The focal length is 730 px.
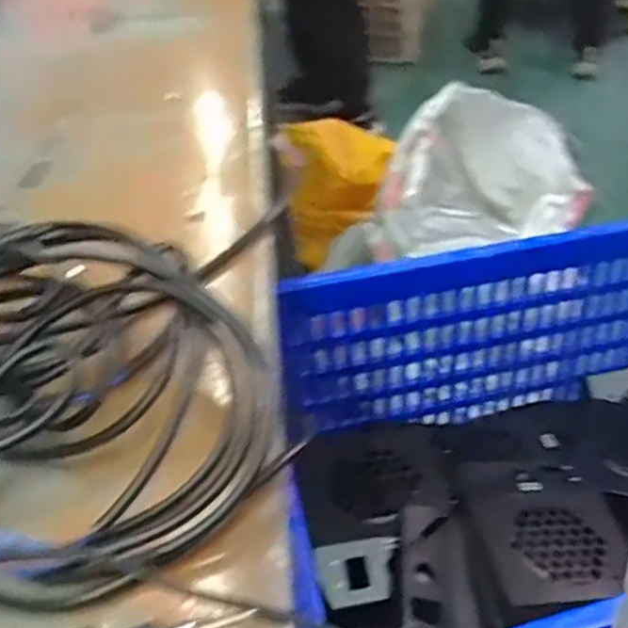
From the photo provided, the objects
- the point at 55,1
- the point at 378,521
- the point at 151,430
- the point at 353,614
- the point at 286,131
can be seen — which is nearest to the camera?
the point at 151,430

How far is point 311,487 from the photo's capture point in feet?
2.367

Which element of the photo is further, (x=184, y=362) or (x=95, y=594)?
(x=184, y=362)

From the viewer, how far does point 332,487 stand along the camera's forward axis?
0.729 m

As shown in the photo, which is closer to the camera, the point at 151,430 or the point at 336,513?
the point at 151,430

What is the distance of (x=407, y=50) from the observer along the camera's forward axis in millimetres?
2739

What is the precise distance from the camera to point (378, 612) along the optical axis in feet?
2.105

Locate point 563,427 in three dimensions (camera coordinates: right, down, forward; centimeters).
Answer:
(31.5, 14.3, 87.6)

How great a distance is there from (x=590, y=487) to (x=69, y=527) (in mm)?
521

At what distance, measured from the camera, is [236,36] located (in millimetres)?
2118

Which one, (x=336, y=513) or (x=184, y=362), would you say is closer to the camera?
(x=184, y=362)

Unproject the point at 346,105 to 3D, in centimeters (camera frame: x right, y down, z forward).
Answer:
(12.7, -70.3, 263.1)

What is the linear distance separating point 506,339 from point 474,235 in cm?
38.1

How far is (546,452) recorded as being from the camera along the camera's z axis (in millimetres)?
844

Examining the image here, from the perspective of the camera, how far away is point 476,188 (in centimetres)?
150.5

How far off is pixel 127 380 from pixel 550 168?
118.8 centimetres

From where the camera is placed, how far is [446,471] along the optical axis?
814mm

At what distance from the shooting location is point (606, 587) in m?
0.622

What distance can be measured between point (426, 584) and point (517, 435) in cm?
28.6

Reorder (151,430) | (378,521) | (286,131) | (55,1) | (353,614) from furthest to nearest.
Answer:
(286,131) > (55,1) > (378,521) > (353,614) > (151,430)

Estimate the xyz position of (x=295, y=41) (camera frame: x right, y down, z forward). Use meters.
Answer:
(-0.040, -0.861, 2.514)

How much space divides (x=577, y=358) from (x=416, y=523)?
34.7 cm
